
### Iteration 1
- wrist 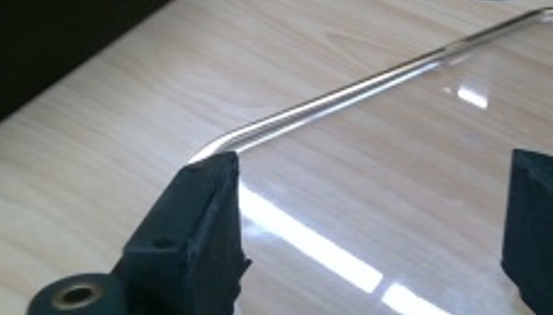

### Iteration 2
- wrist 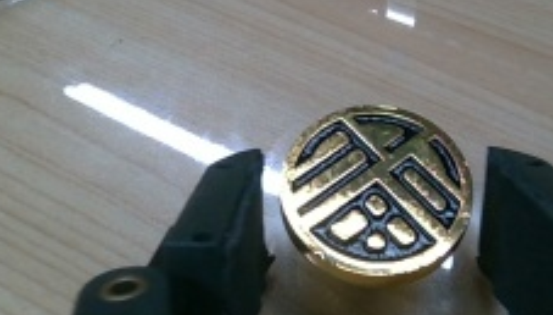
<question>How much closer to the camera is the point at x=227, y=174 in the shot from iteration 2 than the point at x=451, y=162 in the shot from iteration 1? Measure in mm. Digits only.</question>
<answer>137</answer>
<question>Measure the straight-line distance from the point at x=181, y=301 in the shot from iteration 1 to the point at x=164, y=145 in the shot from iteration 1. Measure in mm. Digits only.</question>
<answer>183</answer>
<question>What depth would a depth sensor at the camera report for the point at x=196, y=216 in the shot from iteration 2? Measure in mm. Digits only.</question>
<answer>76</answer>
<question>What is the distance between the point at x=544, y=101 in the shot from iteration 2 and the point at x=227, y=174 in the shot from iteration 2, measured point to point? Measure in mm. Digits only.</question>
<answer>88</answer>
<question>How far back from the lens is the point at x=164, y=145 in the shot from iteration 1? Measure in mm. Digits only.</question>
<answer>248</answer>
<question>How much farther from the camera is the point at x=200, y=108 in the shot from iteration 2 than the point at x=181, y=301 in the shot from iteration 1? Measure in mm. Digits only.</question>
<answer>65</answer>
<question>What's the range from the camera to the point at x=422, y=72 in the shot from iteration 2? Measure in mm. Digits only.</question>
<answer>136</answer>
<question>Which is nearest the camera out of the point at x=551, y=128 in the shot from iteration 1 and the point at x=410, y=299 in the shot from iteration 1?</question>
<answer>point at x=410, y=299 in the shot from iteration 1</answer>
